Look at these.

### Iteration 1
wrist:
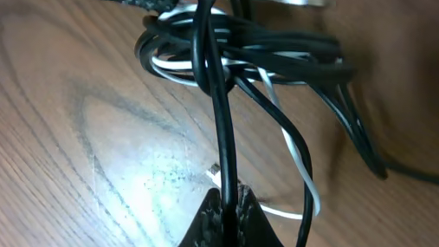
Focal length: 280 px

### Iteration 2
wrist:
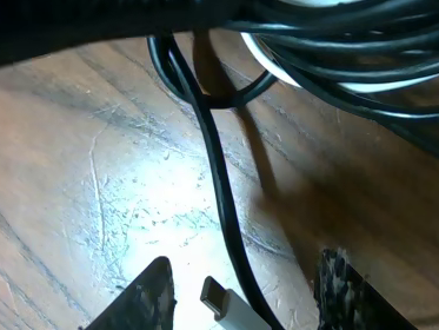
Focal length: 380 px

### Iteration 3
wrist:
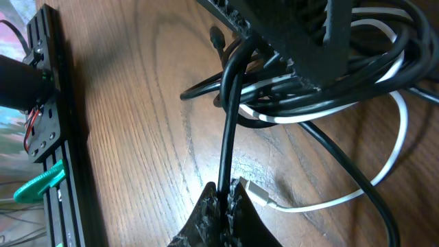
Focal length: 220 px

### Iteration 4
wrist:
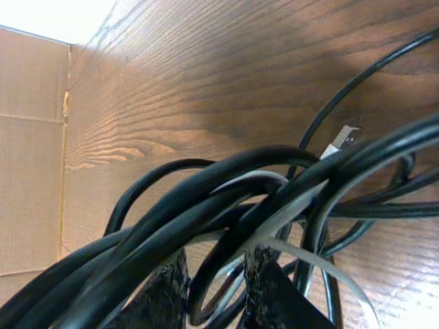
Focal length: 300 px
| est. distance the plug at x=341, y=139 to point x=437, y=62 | 5.2 centimetres |
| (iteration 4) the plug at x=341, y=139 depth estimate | 16.1 centimetres |
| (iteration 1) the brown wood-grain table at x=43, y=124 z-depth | 23.7 centimetres |
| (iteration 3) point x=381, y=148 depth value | 13.8 centimetres |
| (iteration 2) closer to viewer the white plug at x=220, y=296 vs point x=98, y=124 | the white plug at x=220, y=296 |
